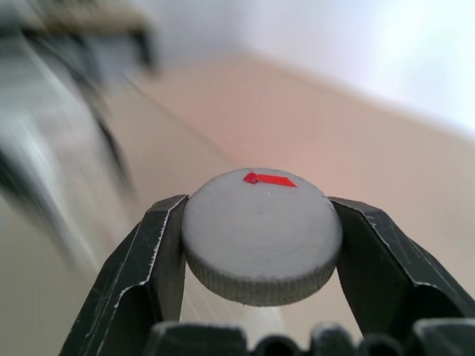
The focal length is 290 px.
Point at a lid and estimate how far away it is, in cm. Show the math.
Pixel: (261, 233)
Edge pixels: (182, 237), (341, 237)
Span in the image = 341 − 182 = 159 px
Physical span ≈ 4.4 cm
Depth = focal length × physical span ÷ span in the image = 290 × 4.4 ÷ 159 = 8.0 cm
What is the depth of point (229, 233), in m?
0.082
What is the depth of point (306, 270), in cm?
7.2
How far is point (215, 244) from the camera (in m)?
0.079
